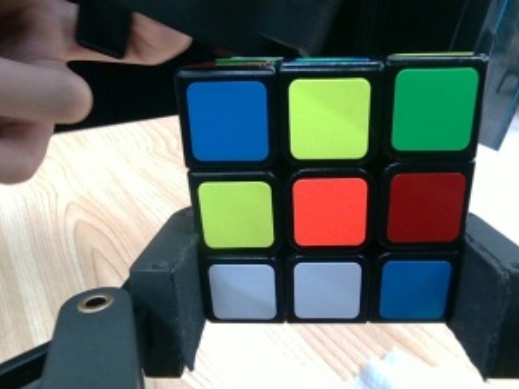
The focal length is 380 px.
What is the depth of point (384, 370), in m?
0.202
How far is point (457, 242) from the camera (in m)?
0.082
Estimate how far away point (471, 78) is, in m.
0.069
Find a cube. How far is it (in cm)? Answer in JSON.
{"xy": [331, 197], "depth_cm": 7.9}
